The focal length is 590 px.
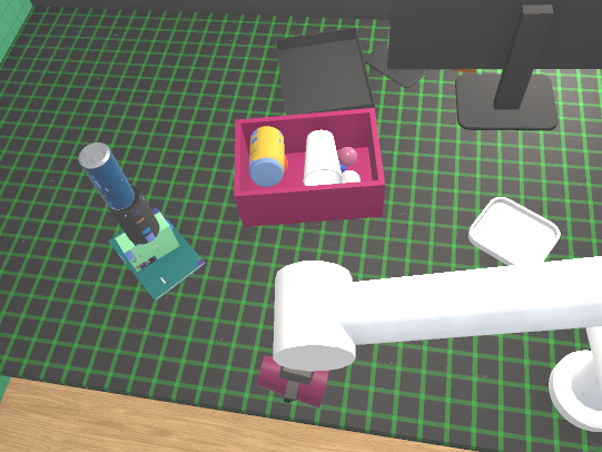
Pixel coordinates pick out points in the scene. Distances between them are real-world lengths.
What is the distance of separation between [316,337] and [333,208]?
1.840ft

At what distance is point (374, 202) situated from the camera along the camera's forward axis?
120.8cm

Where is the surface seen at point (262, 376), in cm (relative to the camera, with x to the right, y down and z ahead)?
(-6.4, 24.8, 96.0)

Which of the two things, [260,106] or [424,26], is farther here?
[260,106]

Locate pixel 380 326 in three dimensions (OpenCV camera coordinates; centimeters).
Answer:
(9.4, 12.0, 70.2)

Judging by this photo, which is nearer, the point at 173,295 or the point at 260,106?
the point at 173,295

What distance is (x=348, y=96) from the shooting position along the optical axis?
56.62 inches

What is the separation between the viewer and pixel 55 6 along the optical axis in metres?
1.706

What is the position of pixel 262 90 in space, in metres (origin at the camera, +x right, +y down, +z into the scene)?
(-0.098, -0.339, 1.474)

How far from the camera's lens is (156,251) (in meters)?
1.210

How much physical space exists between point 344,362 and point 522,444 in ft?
1.525

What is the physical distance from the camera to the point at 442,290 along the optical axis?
69.0cm

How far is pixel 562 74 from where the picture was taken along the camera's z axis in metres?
1.426

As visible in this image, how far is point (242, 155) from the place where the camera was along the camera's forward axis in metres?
1.247

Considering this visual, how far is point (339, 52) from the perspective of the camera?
1.516 meters

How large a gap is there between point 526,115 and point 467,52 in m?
0.217

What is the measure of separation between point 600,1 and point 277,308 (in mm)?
894

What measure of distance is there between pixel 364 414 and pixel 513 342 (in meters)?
0.310

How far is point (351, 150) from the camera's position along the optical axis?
1.267 meters

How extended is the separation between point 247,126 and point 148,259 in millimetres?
356
